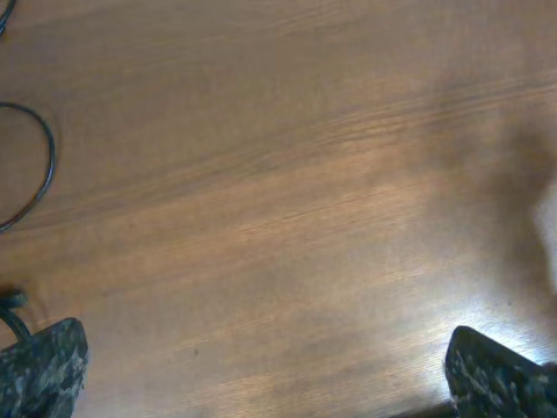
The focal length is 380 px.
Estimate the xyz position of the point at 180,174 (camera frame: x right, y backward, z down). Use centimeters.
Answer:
(-11.9, -45.7, -4.2)

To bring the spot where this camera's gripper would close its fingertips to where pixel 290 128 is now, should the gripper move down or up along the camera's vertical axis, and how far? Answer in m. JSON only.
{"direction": "up", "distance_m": 0.134}

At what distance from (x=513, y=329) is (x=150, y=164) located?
0.473 meters

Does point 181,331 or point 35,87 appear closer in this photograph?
point 181,331

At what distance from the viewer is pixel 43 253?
43.8cm

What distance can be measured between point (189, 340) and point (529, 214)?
434 mm

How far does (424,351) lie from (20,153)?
1.764 feet

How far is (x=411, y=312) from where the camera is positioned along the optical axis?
43.9cm

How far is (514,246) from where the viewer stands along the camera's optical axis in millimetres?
453

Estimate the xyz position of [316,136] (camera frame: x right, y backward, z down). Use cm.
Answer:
(4.7, -46.8, -9.0)

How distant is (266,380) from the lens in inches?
16.67

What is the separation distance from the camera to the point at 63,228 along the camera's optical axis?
443 millimetres

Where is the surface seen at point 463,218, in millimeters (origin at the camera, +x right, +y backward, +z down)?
(224, -457, 12)

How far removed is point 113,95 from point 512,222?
1.698ft

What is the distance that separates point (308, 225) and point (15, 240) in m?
0.347

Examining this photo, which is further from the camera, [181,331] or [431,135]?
[431,135]

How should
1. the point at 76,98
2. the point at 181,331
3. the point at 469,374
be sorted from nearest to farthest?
the point at 469,374
the point at 181,331
the point at 76,98

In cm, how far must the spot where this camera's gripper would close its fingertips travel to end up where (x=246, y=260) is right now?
35.1

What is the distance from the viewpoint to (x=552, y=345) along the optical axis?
0.437 m

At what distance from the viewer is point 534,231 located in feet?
1.497

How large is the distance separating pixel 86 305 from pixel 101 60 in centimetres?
30.5

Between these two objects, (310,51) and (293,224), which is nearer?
(293,224)

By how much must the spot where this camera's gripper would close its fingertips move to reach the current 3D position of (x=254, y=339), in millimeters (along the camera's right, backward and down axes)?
(-25, -335, 115)

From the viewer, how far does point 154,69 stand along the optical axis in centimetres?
47.7

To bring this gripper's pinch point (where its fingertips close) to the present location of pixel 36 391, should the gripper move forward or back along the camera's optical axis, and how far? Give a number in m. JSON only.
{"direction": "back", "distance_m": 0.021}

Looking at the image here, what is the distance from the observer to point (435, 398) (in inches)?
16.74

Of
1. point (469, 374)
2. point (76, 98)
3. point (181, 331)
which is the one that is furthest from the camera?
point (76, 98)
